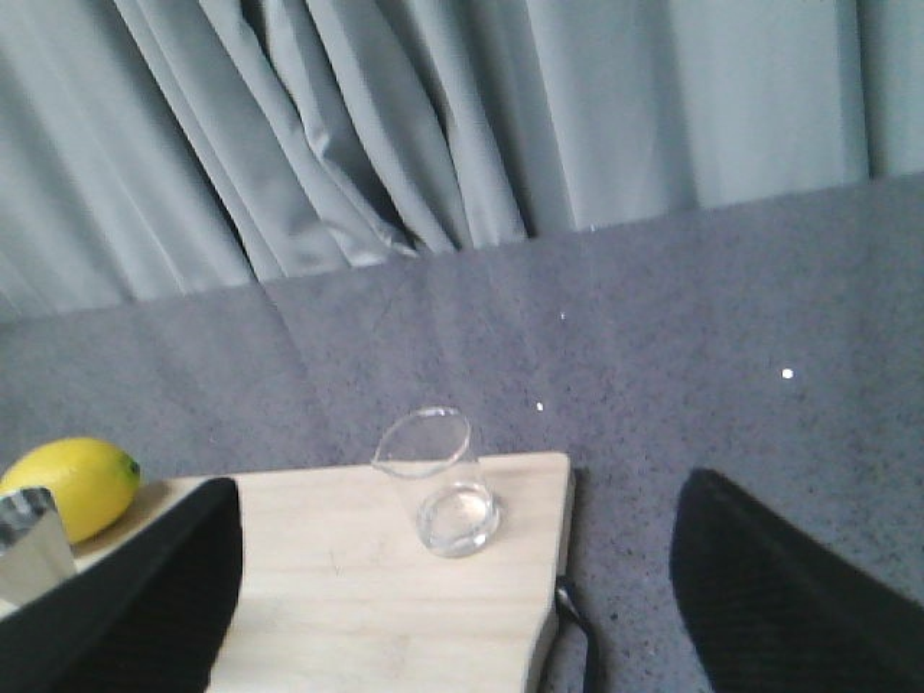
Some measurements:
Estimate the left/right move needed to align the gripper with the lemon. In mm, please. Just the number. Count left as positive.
226

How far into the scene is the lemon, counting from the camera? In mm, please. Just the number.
436

